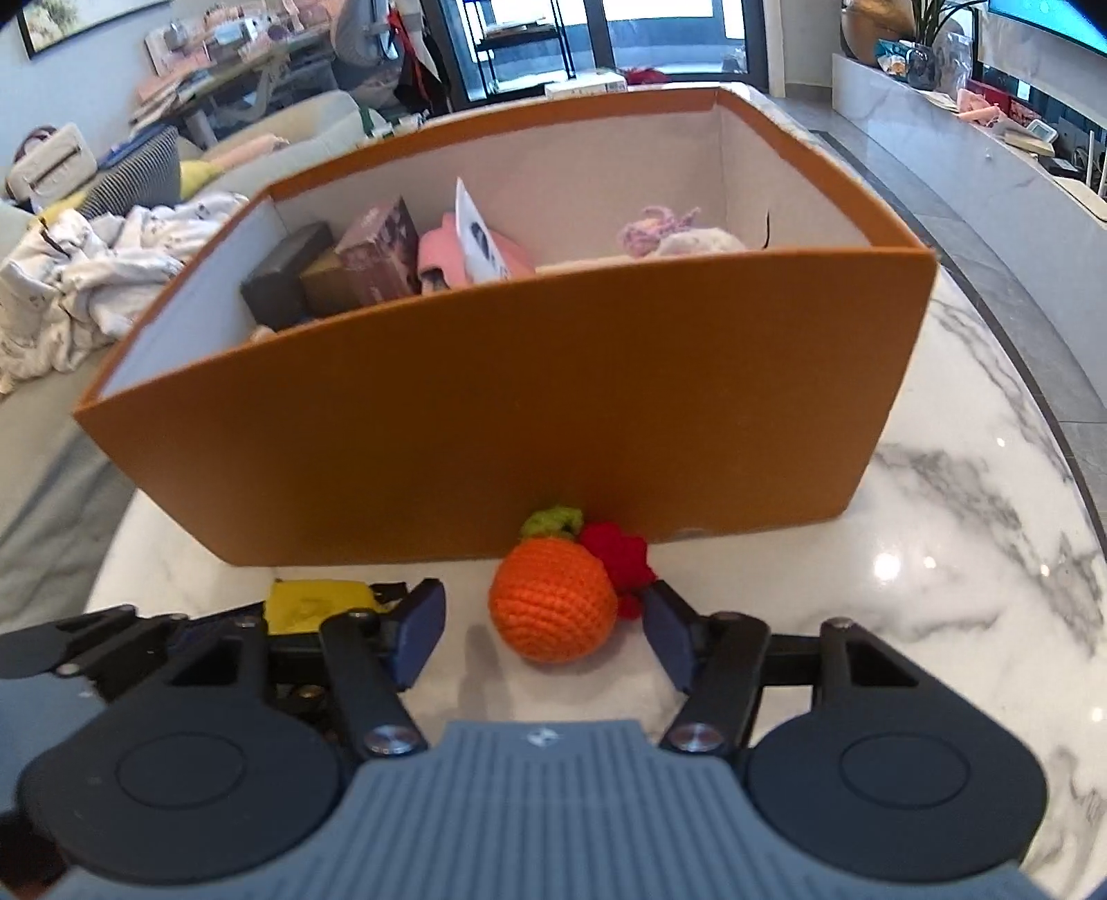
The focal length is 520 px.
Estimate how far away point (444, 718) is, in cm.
16.8
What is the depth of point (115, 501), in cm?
56.6
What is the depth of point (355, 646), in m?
0.082
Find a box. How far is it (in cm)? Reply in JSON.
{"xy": [693, 395], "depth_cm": 12.7}
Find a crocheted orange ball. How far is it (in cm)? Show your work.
Pixel: (551, 598)
Edge pixels: (507, 556), (597, 646)
Span in pixels = √((597 − 507)² + (646 − 556)²) = 127 px
Physical span ≈ 4.0 cm
Depth = focal length × physical span ÷ span in pixels = 520 × 4.0 ÷ 127 = 16.4 cm
